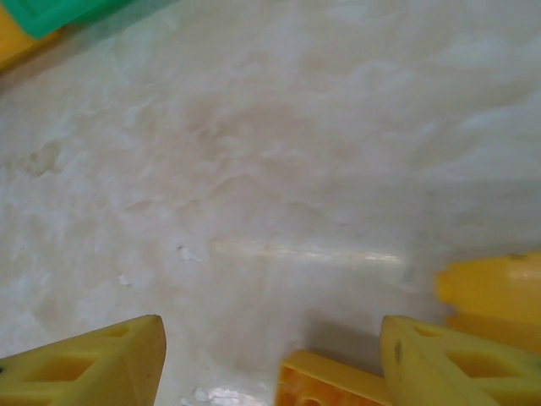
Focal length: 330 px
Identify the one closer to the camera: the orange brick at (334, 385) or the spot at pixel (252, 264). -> The orange brick at (334, 385), I think.
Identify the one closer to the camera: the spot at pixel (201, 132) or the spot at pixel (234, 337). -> The spot at pixel (234, 337), I think.
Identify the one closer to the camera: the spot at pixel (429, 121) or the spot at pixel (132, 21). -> The spot at pixel (429, 121), I think.
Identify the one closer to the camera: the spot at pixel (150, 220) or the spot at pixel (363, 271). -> The spot at pixel (363, 271), I think.
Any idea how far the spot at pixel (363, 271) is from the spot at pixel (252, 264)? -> That's roughly 5.4 centimetres.
